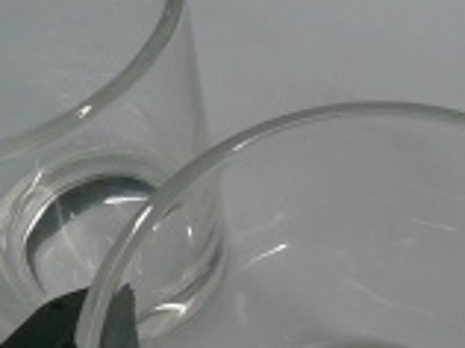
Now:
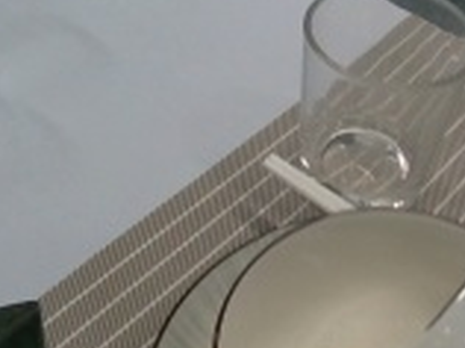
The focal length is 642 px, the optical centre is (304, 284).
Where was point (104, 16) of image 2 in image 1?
[424, 89]
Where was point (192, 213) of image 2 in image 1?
out of view
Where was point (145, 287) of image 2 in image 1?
out of view
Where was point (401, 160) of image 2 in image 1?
out of view
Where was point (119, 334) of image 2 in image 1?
out of view
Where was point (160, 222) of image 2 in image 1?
out of view
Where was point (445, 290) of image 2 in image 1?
out of view
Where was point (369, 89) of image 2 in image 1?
out of view
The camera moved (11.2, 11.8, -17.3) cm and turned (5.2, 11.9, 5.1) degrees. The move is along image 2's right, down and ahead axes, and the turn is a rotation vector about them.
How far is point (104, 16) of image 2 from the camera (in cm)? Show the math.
Match in image 1: (424, 89)
Lens distortion: small
Corrected for the turn = (424, 89) rotated by (-5.2, -11.9, -5.1) degrees = (274, 150)
Shift in x = 274 - 104 = 170 px
Pixels from centre = 274 - 304 = -30 px
Depth = (focal length × move right - pixels from centre × move ahead) / shift = (642 × 11.2 - (-30) × (-17.3)) / 170 = (7190.4 - 519) / 170 = 6671.4 / 170 = 39.2 cm
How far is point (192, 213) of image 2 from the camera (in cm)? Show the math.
Match in image 1: out of view, so can't triangulate
Depth by eye ≈ 30.6 cm
